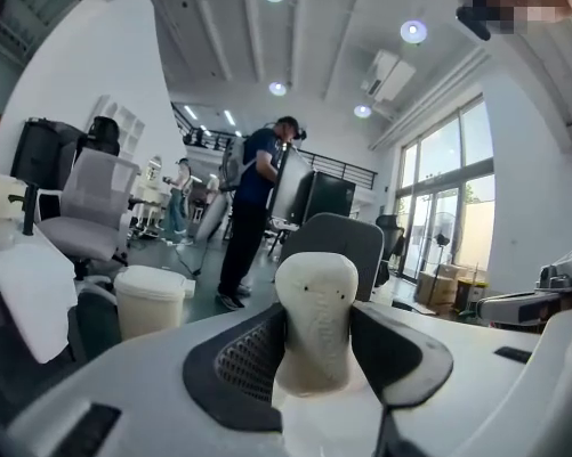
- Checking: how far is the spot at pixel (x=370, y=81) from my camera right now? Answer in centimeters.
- About 323.8 centimeters.
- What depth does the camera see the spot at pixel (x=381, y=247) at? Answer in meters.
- About 0.622 meters.
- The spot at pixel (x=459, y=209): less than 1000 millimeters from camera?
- No.
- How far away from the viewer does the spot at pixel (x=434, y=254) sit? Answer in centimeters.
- About 289.0 centimeters.
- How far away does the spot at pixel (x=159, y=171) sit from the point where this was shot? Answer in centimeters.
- About 353.3 centimeters.
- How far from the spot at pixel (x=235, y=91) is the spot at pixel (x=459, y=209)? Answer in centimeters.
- About 820.6 centimeters.
